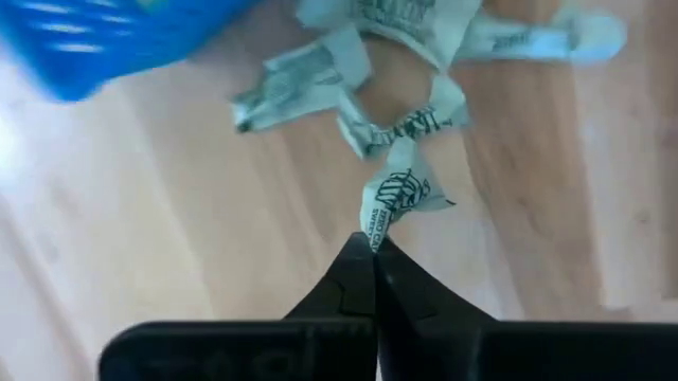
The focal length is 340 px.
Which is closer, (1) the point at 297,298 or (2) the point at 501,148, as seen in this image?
(2) the point at 501,148

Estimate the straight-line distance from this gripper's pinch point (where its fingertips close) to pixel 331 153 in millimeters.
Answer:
55

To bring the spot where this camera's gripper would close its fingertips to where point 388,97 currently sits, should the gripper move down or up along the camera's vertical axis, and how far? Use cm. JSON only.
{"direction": "up", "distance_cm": 5.8}

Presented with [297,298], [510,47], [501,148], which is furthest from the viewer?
[297,298]

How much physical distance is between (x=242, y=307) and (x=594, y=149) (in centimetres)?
17.2

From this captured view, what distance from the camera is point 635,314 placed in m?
0.151

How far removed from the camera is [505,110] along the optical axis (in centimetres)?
13.6

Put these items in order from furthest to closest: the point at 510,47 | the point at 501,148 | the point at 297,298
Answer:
the point at 297,298 > the point at 501,148 > the point at 510,47

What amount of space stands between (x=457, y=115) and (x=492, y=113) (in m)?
0.022

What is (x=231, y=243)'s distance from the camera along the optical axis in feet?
0.537

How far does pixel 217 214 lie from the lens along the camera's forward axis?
0.161 meters

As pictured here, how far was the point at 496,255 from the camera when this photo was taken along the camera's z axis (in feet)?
0.496

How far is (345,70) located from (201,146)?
0.239 feet

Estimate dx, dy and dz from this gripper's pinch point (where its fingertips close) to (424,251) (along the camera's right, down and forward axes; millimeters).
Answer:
(27, 7, 45)

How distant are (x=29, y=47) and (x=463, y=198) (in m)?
0.153

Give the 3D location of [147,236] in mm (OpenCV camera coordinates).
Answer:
(-95, 21, 168)

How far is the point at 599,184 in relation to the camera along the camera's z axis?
5.48 inches

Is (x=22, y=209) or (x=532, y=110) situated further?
(x=22, y=209)

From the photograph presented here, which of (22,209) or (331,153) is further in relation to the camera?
(22,209)

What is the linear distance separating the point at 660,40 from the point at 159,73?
7.76 inches

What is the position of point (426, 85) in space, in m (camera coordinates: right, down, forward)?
(0.034, -0.043, 0.137)

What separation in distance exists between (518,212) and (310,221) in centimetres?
9.0

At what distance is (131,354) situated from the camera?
0.037 metres

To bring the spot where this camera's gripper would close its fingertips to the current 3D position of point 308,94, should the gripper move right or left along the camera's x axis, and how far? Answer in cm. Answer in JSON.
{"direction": "left", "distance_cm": 2.3}

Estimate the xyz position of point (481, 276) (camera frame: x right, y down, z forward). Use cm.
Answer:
(6.3, 3.8, 15.4)

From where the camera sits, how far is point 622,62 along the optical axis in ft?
0.419

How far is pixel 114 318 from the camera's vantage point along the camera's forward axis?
0.182m
